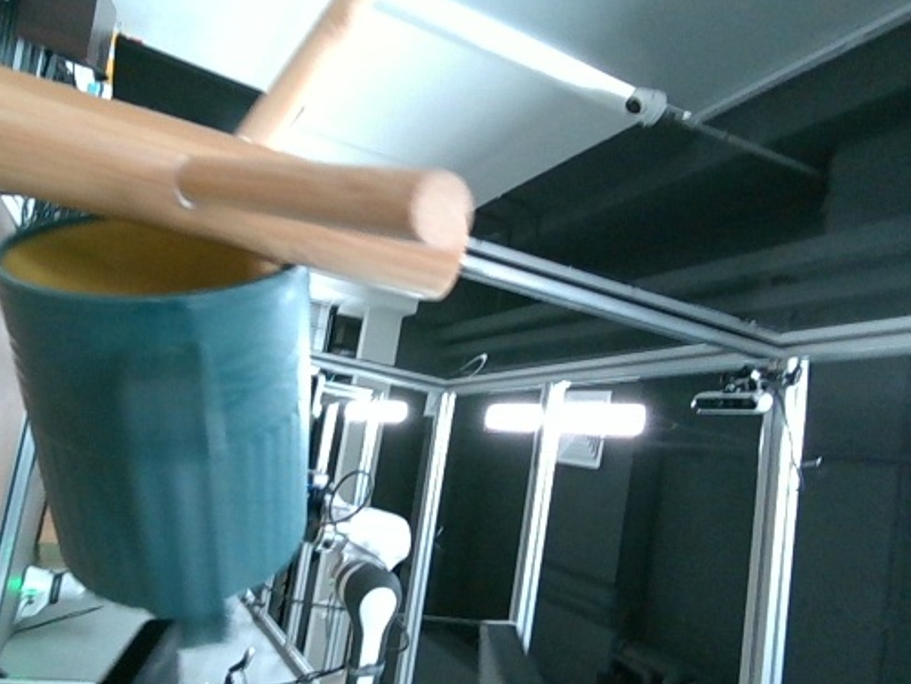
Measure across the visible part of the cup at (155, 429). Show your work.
True span ≈ 6.4 cm
Edges: (31, 429), (306, 429)
Span in pixels = 306 − 31 = 275 px
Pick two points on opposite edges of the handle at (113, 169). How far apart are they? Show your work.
True span ≈ 2.2 cm
Edges: (101, 211), (133, 106)
Span in pixels = √((133 − 101)² + (211 − 106)²) = 110 px
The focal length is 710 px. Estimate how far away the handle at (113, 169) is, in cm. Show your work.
Distance from the camera = focal length × true span ÷ span in pixels = 710 × 2.2 ÷ 110 = 14.2 cm
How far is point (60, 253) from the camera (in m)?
0.16
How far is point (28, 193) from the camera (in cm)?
14.7
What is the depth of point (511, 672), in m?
0.13
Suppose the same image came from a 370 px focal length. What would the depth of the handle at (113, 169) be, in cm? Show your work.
Distance from the camera = focal length × true span ÷ span in pixels = 370 × 2.2 ÷ 110 = 7.4 cm
